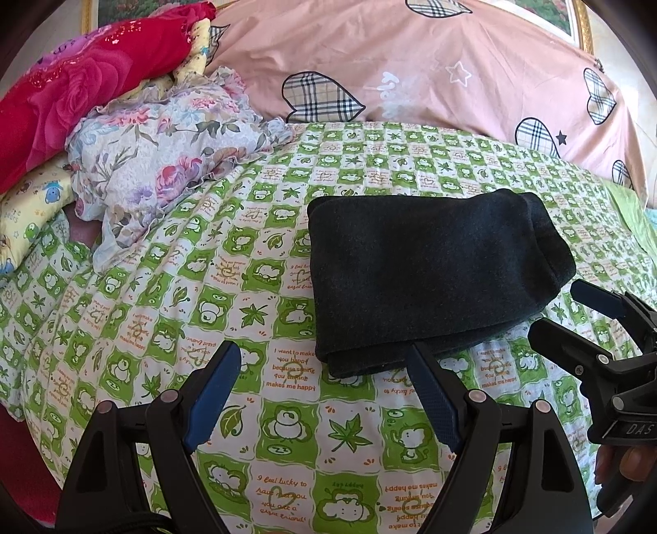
**Is a green-and-white patterned bedsheet visible? Reply YES or NO.**
YES

**How far is the spot at pixel (358,366) from me, looking through this camera? (in centimetres)**
around 14 cm

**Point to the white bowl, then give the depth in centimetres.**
This image doesn't seem to have a white bowl in it.

**The spot at pixel (134,259) — depth? (in centimetres)**
around 25 cm

